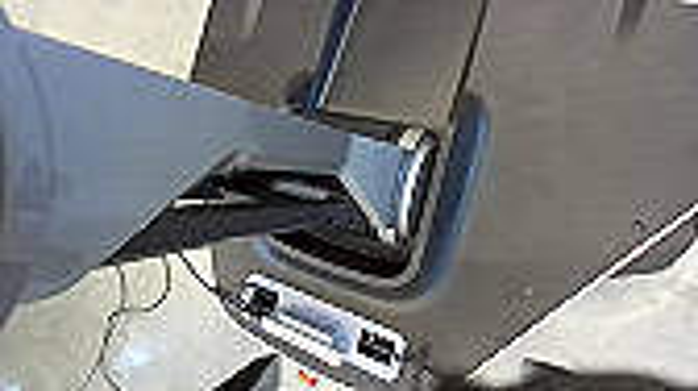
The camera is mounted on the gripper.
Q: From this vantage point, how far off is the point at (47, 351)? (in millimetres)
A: Around 1299 mm.
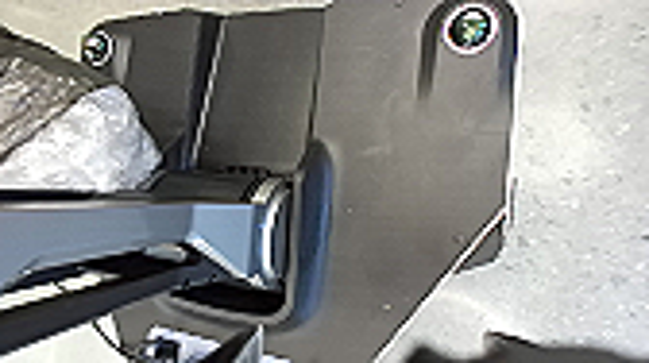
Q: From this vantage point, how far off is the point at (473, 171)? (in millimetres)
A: Around 377 mm.
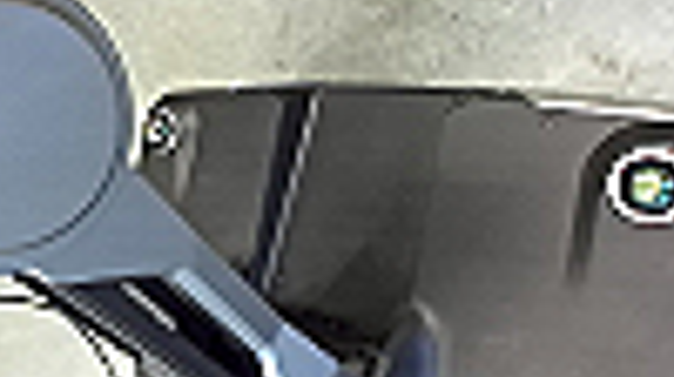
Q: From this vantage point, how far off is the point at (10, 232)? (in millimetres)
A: Around 255 mm.
